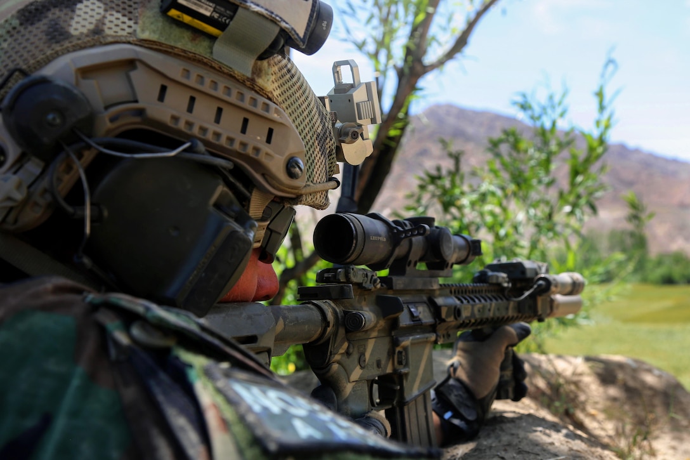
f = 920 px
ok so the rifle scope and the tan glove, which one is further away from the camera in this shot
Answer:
the tan glove
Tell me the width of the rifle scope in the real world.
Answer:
4.8 cm
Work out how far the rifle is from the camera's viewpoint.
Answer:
96.6 cm
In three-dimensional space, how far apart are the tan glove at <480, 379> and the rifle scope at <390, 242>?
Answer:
28.2 cm
